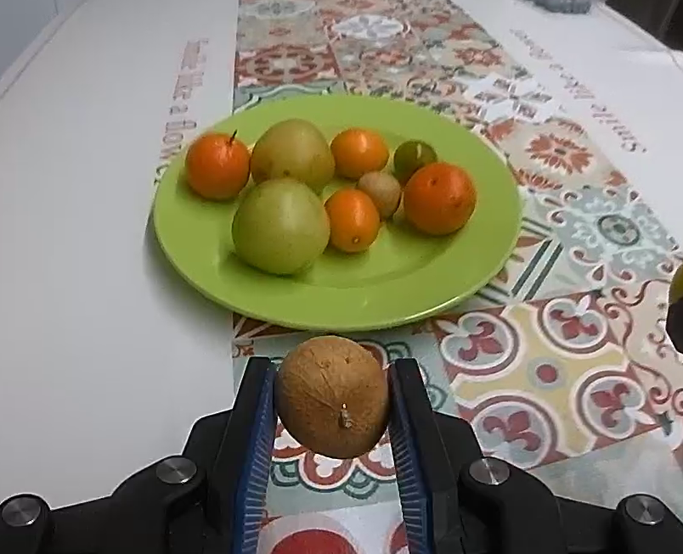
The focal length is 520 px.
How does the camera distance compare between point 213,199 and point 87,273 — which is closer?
point 87,273

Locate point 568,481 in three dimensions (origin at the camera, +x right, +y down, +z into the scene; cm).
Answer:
(9.9, 9.1, 20.2)

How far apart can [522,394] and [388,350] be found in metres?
0.069

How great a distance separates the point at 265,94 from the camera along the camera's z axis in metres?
0.432

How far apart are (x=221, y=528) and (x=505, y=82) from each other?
18.96 inches

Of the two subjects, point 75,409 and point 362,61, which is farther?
point 362,61

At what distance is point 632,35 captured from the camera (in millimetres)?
602

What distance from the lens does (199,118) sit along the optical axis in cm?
40.3

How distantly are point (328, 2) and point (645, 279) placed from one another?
52.9 centimetres

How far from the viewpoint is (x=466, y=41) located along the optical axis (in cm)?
52.9

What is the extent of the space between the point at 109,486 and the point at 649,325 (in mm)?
288

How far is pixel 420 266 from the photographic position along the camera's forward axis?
0.277 m

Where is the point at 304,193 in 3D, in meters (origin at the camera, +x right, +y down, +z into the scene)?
(-0.018, -0.041, 0.258)

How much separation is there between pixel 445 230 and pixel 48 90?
17.18 inches

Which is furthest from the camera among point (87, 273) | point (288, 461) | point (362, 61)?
point (362, 61)

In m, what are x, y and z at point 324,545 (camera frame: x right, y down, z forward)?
(-0.006, 0.106, 0.187)

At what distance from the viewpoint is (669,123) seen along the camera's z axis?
0.426 metres

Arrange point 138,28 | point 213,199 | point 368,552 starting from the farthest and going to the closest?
1. point 138,28
2. point 213,199
3. point 368,552

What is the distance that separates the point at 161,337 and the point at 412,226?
155mm

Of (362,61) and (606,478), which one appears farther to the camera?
(362,61)

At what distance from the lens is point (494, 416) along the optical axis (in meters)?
0.226

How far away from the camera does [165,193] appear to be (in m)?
0.301

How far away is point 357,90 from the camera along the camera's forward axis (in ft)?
1.434
